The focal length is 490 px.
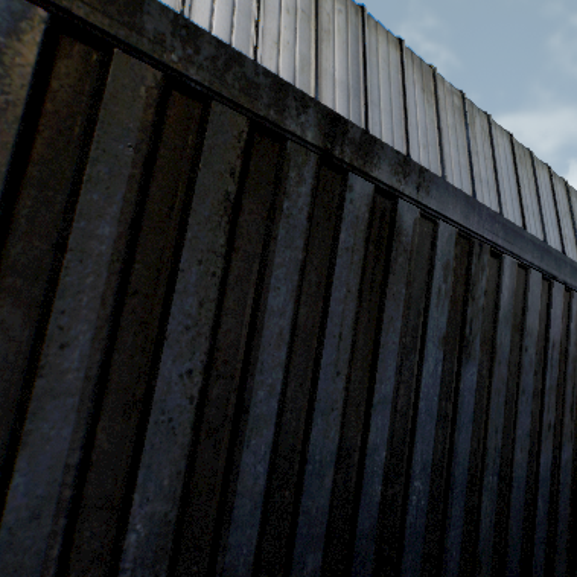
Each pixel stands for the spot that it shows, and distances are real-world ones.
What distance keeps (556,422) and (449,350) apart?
123 cm

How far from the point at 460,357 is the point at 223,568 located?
1429 mm

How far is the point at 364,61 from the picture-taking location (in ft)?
38.9

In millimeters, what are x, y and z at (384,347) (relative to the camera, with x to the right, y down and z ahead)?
(419, 254, 2029)

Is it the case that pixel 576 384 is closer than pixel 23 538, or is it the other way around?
pixel 23 538

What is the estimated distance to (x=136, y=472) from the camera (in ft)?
4.77

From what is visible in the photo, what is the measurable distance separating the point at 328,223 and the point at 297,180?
0.21 meters

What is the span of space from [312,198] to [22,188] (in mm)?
912

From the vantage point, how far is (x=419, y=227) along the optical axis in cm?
223

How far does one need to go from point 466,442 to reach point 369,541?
0.74 m

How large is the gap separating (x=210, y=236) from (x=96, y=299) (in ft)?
1.28

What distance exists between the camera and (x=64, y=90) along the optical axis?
144cm

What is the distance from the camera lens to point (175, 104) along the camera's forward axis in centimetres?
161

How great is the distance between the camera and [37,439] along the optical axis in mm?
1326

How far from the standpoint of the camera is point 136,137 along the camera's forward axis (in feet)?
4.97

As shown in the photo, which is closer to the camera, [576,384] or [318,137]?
[318,137]

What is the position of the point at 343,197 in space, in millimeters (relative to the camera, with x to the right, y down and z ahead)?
(233, -365, 1956)

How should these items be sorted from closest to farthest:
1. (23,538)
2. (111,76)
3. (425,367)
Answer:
1. (23,538)
2. (111,76)
3. (425,367)

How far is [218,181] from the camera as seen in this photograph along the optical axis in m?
1.65

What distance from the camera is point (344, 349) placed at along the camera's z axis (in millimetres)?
1906

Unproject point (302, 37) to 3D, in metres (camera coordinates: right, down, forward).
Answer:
(0.39, -5.36, 10.73)

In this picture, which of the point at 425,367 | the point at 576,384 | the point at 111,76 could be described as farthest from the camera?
the point at 576,384
